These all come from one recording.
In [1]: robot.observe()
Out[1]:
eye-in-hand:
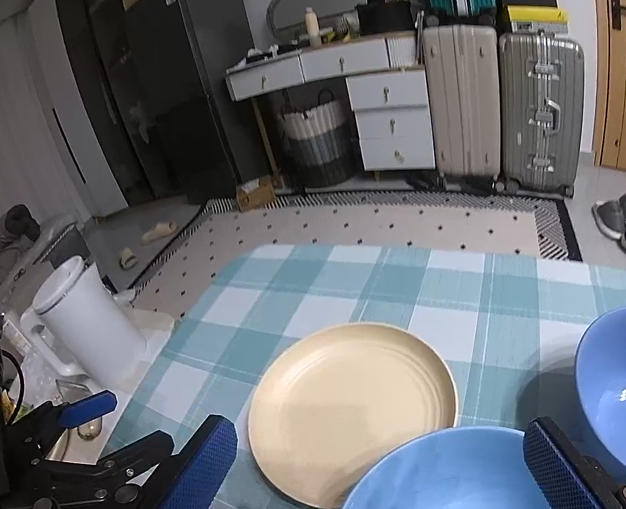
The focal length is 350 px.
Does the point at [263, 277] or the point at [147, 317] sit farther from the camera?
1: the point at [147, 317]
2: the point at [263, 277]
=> 1
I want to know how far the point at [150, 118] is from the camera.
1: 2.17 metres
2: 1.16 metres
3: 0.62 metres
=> 1
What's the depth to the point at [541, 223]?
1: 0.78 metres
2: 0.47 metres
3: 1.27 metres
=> 3
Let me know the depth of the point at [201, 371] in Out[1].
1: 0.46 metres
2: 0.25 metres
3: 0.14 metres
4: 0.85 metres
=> 1
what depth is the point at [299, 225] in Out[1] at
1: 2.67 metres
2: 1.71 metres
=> 2
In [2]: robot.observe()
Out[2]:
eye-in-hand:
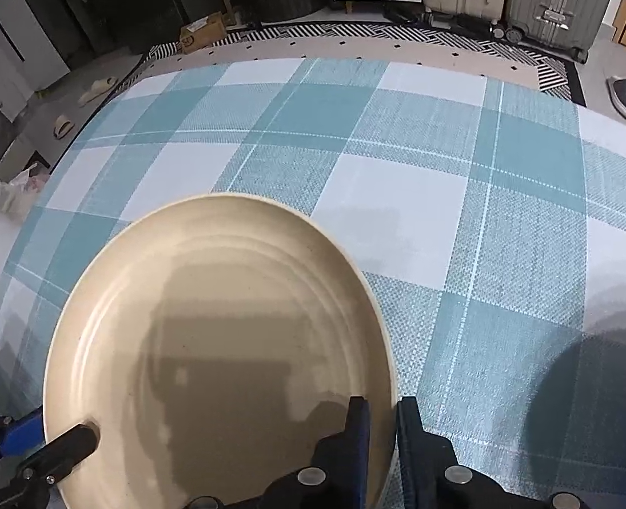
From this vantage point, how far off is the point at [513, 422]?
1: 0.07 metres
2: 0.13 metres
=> 2
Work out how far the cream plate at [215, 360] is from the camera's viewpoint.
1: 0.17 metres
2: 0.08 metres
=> 1
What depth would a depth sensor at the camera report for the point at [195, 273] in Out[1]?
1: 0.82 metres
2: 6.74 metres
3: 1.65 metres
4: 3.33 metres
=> 3
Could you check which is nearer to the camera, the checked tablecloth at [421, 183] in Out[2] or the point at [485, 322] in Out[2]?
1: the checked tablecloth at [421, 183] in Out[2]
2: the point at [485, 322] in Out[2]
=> 2
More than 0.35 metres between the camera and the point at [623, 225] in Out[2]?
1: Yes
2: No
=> 2
